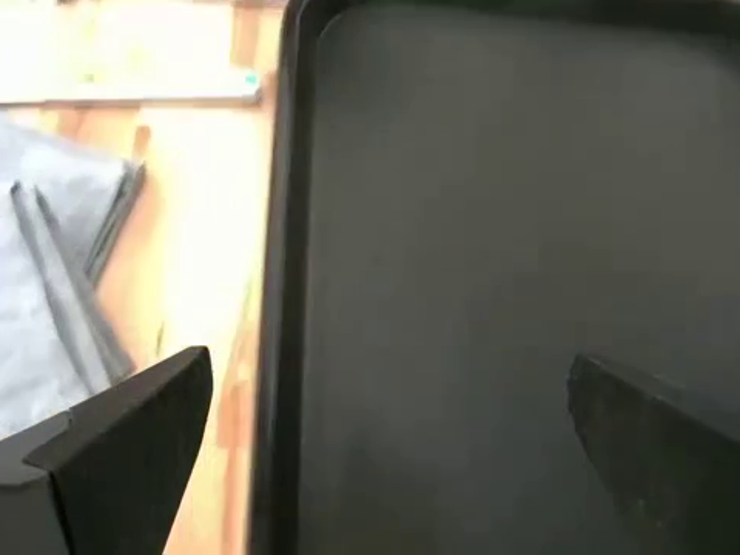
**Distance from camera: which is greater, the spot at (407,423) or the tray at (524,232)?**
the tray at (524,232)

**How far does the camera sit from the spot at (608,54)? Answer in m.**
approx. 0.393 metres

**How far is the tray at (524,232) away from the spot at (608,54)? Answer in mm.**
approx. 173 millimetres

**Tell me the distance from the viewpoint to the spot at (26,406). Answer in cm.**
approx. 22.0 centimetres

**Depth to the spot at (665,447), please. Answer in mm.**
approx. 79 millimetres

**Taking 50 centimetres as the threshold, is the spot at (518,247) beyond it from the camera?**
no

